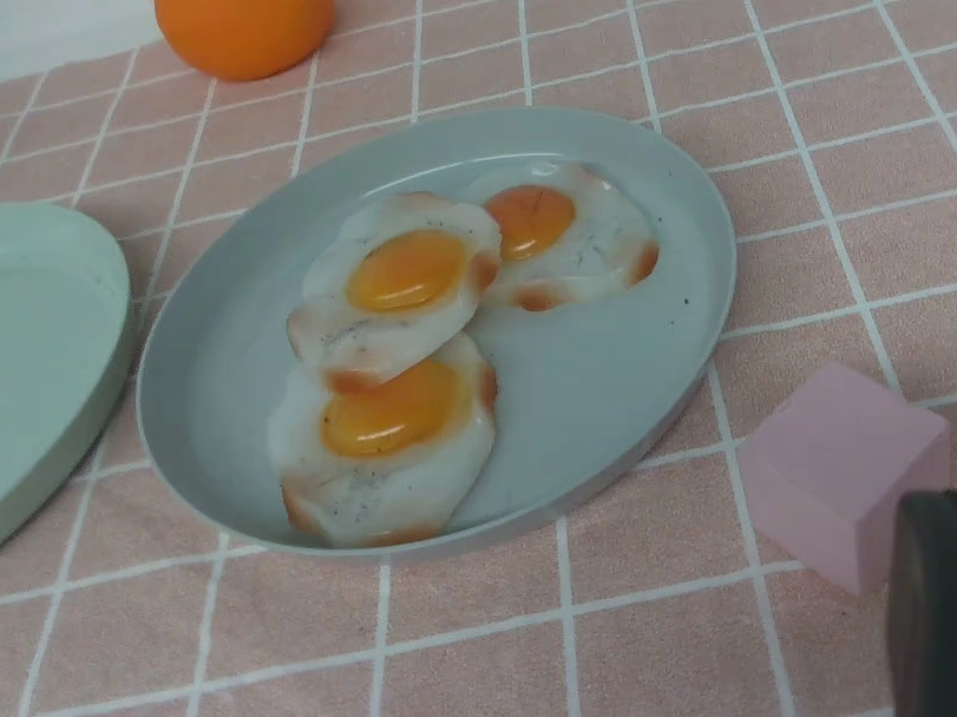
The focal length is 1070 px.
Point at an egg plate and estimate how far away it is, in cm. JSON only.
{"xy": [600, 362], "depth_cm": 31.0}
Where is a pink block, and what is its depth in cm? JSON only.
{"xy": [841, 469], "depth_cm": 22.2}
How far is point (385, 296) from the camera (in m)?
0.326
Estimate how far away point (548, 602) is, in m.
0.260
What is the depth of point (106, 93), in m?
0.496
